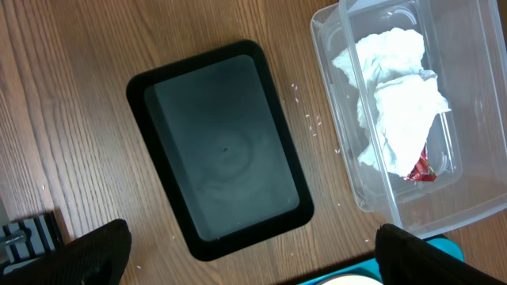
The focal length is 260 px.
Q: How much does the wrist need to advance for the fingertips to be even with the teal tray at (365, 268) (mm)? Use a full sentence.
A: Projected onto the approach axis, the distance from the fingertips to the teal tray at (365, 268) comes to 222 mm.
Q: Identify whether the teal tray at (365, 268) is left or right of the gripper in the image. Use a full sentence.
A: In this image, the teal tray at (365, 268) sits on the gripper's right.
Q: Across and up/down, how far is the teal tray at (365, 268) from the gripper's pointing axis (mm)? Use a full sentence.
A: In the gripper frame, pointing the fingers straight at the teal tray at (365, 268) calls for a shift of 187 mm to the right and 305 mm down.
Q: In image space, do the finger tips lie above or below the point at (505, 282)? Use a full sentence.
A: The finger tips appear above the point at (505, 282) in the camera image.
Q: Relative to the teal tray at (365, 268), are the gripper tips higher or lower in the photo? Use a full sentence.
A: The gripper tips are higher in the photo.
